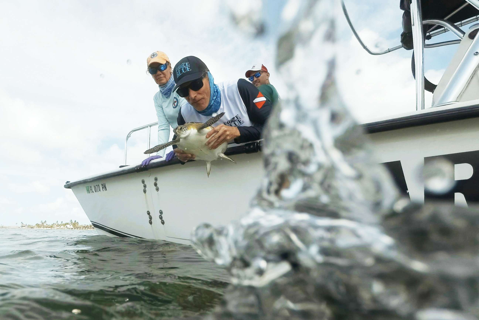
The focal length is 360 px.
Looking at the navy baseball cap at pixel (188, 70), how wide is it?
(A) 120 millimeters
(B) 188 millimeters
B

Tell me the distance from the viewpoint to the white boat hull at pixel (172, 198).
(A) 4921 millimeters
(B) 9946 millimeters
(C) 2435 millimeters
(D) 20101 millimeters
C

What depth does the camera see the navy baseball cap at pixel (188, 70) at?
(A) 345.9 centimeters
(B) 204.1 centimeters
B

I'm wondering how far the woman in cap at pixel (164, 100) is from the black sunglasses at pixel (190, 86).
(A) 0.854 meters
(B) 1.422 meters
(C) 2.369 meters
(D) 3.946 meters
A

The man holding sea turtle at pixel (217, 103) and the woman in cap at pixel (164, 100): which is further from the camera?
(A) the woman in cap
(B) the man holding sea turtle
A

